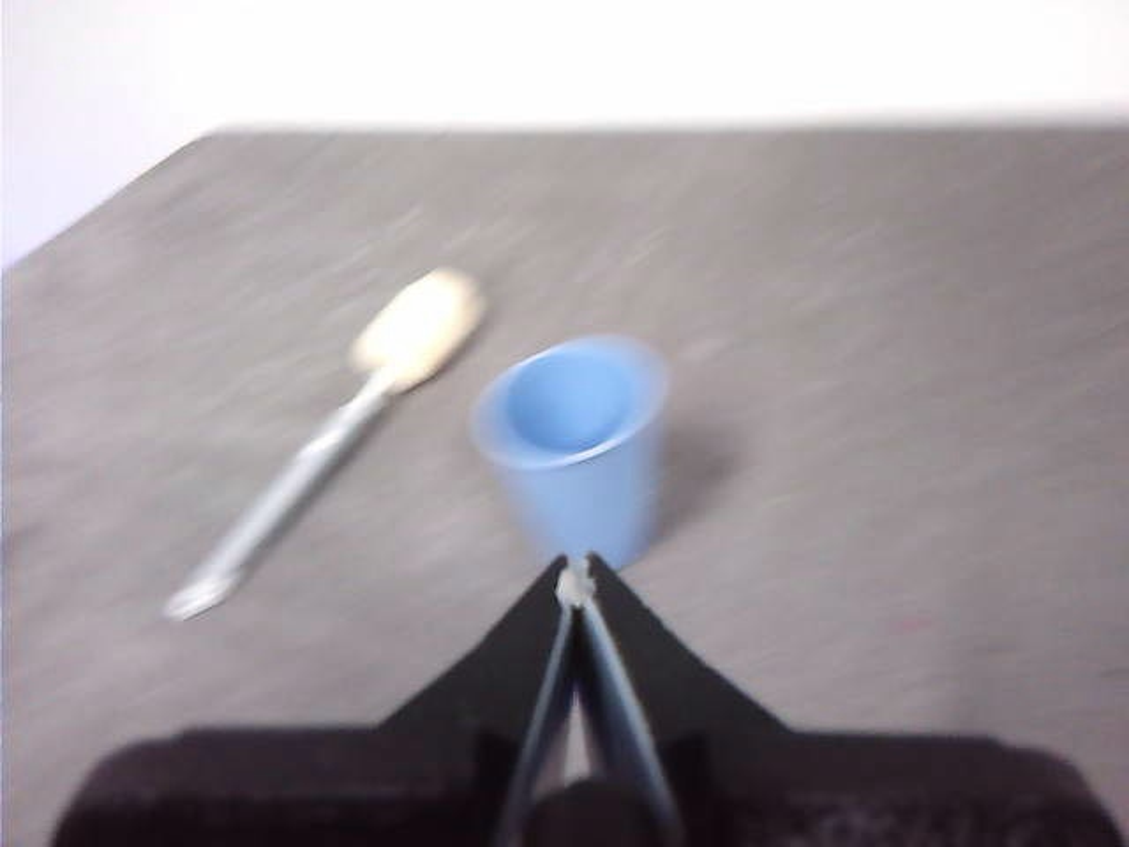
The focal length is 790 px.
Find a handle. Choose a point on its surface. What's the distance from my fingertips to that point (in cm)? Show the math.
Where the fingertips would meet: at (577, 574), depth: about 13.4 cm
Handle: at (224, 569), depth: about 47.6 cm
Ahead = object depth - fingertip depth = 47.6 - 13.4 = 34.2 cm
Right of the fingertips: about -21.0 cm
Down from the fingertips: about 6.2 cm
Total distance = sqrt(ahead^2 + right^2 + down^2) = sqrt(34.2^2 + (-21.0)^2 + 6.2^2) = 40.6 cm
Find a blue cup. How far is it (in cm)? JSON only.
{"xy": [567, 424], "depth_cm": 42.1}
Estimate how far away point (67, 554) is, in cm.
51.0
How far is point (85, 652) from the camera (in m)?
0.451
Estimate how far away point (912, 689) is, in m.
0.362
